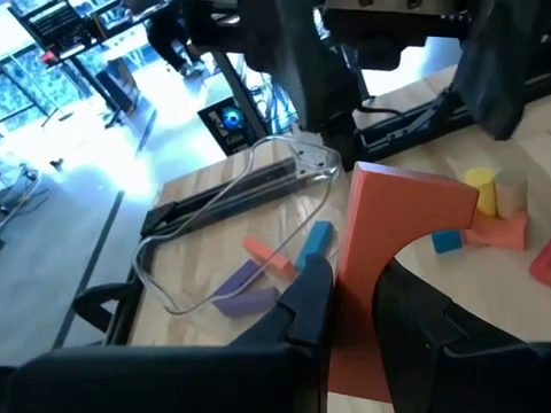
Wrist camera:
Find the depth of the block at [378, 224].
about 9cm
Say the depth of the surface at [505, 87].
about 11cm
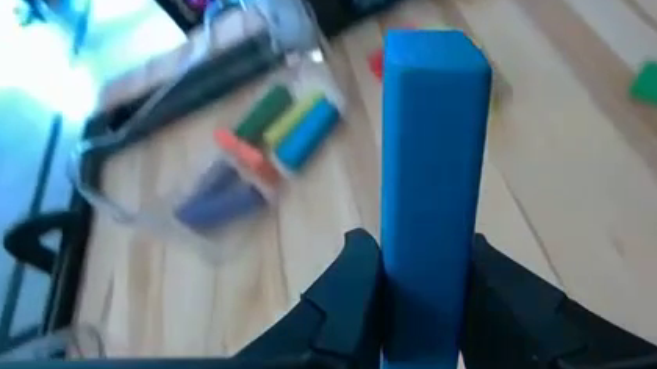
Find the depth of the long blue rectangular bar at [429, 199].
about 8cm
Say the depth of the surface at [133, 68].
about 80cm
